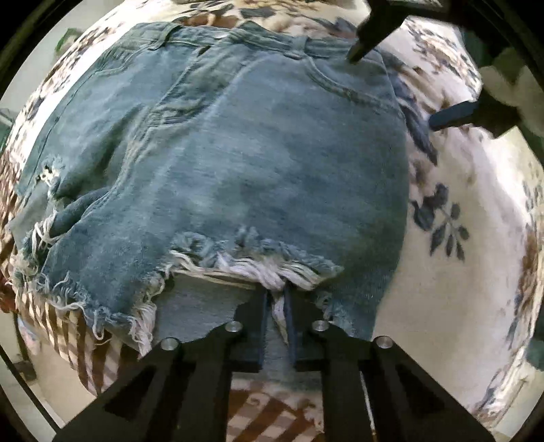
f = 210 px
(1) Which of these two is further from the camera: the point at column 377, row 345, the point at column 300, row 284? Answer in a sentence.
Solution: The point at column 300, row 284 is more distant.
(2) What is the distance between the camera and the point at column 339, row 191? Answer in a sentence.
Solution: The point at column 339, row 191 sits about 12.9cm away.
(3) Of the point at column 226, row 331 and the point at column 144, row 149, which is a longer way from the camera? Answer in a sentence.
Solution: The point at column 144, row 149 is further.
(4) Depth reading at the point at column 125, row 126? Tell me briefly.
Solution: Close to 12.5cm.
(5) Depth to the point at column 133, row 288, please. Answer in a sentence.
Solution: I'd estimate 10.4cm.
